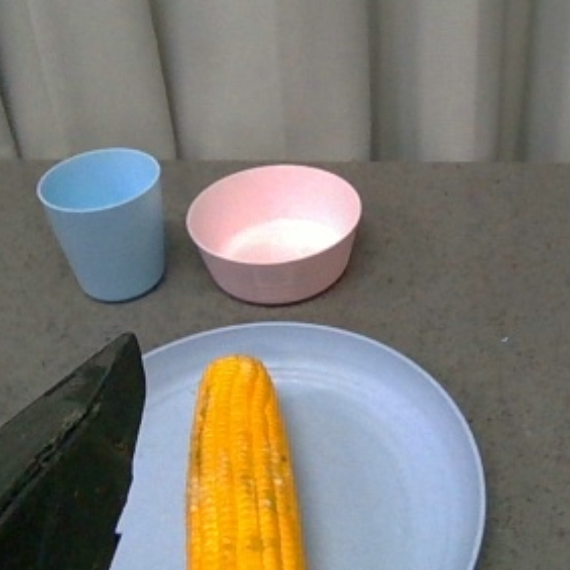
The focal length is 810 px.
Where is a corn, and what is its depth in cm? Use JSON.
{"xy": [245, 568], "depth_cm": 32.1}
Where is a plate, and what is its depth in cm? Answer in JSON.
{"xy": [381, 437], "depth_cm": 43.3}
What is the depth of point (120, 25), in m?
0.65
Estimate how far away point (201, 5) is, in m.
0.65
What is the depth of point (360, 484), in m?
0.41
